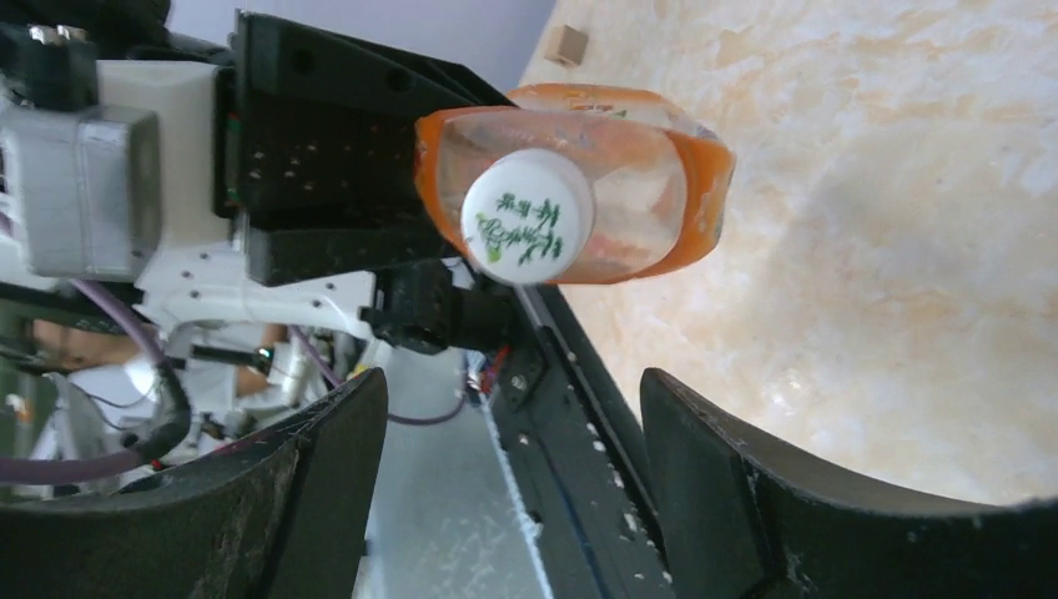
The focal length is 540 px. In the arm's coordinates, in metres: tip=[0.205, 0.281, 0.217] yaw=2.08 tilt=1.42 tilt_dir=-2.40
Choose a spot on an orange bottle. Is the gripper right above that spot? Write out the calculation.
Orange bottle: at (570, 184)
Going straight down, the gripper lands at: (880, 447)
Offset right in the image: about 0.044 m, ignoring height (the point only appears left of the landing spot because of the viewpoint)
Offset up in the image: about 0.032 m
Image right, in the arm's axes = (cos(yaw), sin(yaw)) = (cos(2.08), sin(2.08)) = (-0.487, 0.873)
Image up, in the arm's axes = (-sin(yaw), cos(yaw)) = (-0.873, -0.487)
Move = offset right * image right + offset up * image up = 0.044 * (-0.487, 0.873) + 0.032 * (-0.873, -0.487) = (-0.049, 0.023) m
New position = tip + move = (0.205, 0.281) + (-0.049, 0.023) = (0.156, 0.304) m
Length of the move = sqrt((-0.049)^2 + 0.023^2) = 0.054 m
Lined up (within 0.02 m)? 0.054 >= 0.02, so no
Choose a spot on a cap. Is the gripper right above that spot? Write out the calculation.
Cap: at (527, 219)
Going straight down, the gripper lands at: (880, 447)
Offset right in the image: about 0.036 m, ignoring height (the point only appears left of the landing spot because of the viewpoint)
Offset up in the image: about 0.025 m
Image right, in the arm's axes = (cos(yaw), sin(yaw)) = (cos(2.08), sin(2.08)) = (-0.487, 0.873)
Image up, in the arm's axes = (-sin(yaw), cos(yaw)) = (-0.873, -0.487)
Move = offset right * image right + offset up * image up = 0.036 * (-0.487, 0.873) + 0.025 * (-0.873, -0.487) = (-0.039, 0.019) m
New position = tip + move = (0.205, 0.281) + (-0.039, 0.019) = (0.166, 0.300) m
Length of the move = sqrt((-0.039)^2 + 0.019^2) = 0.043 m
Lined up (within 0.02 m)? 0.043 >= 0.02, so no
